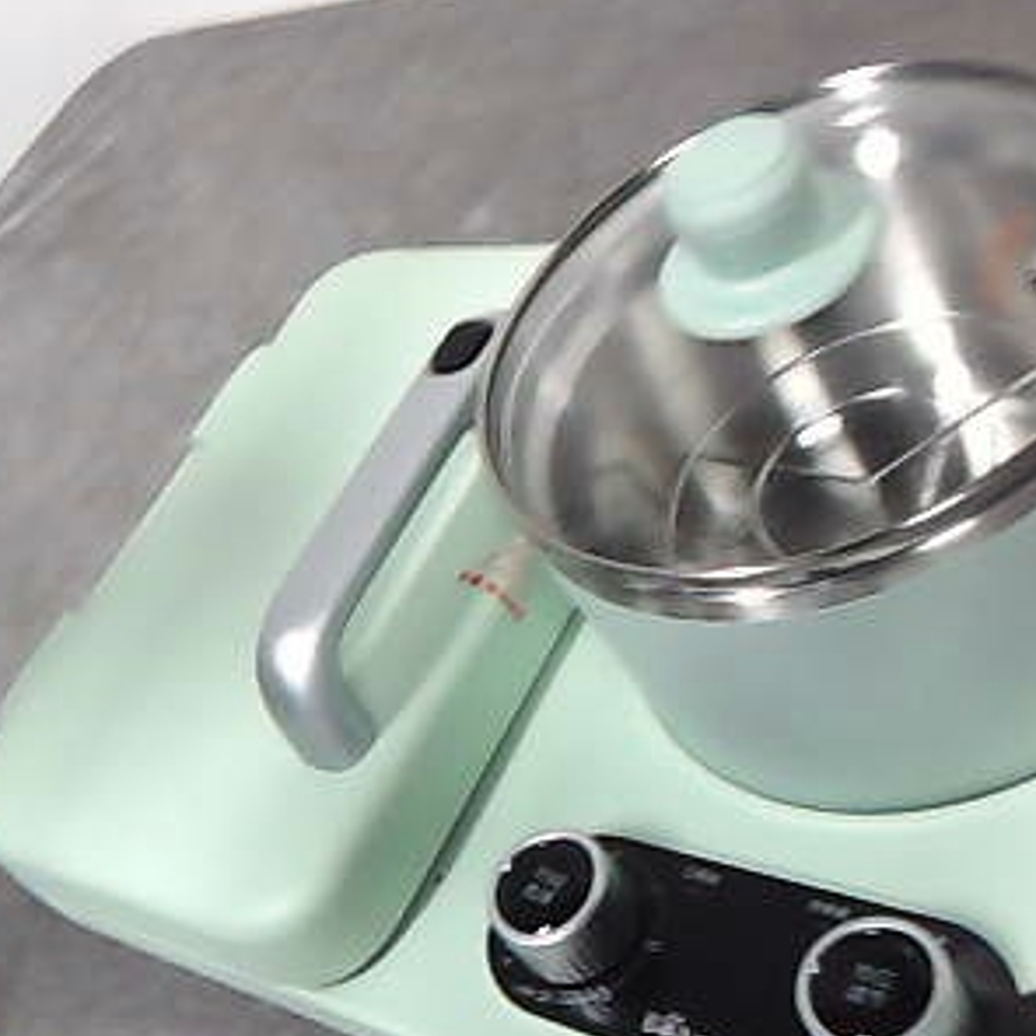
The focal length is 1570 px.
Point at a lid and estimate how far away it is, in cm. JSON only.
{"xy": [831, 341], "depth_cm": 34.0}
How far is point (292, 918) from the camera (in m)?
0.406
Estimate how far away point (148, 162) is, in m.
0.929
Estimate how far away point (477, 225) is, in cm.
71.5
